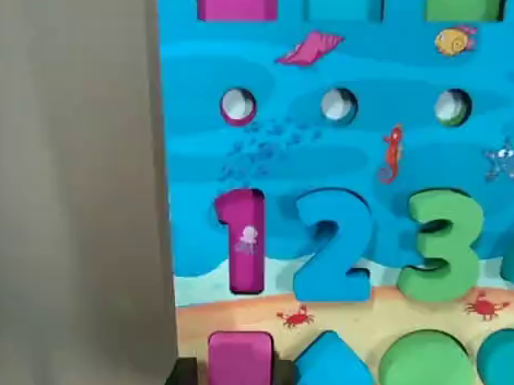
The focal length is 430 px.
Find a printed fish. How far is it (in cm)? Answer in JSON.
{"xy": [453, 41], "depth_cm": 13.9}
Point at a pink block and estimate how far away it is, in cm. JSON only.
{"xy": [240, 357], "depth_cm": 15.2}
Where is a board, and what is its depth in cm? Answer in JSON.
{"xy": [387, 141], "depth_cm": 14.7}
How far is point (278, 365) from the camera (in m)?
0.143
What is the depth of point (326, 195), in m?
0.148
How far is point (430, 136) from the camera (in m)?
0.147
